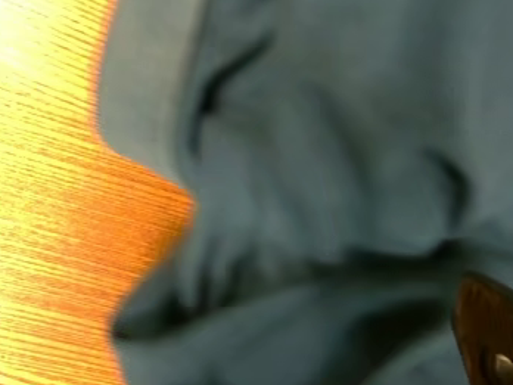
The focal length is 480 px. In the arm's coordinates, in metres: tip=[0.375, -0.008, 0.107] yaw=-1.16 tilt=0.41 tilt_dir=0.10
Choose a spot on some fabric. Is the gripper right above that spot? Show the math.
Fabric: at (437, 124)
Going straight down, the gripper lands at: (189, 183)
Offset right in the picture ≈ 0.115 m
Offset up in the picture ≈ 0.025 m
Picture right, in the arm's axes = (cos(yaw), sin(yaw)) = (cos(-1.16), sin(-1.16)) = (0.399, -0.917)
Picture up, in the arm's axes = (-sin(yaw), cos(yaw)) = (0.917, 0.399)
Move = offset right × picture right + offset up × picture up = 0.115 × (0.399, -0.917) + 0.025 × (0.917, 0.399) = (0.069, -0.095) m
Target = tip + move = (0.375, -0.008) + (0.069, -0.095) = (0.444, -0.103) m
Length of the move = √(0.069² + (-0.095)²) = 0.117 m
Lined up (within 0.02 m)? 0.117 ≥ 0.02, so no
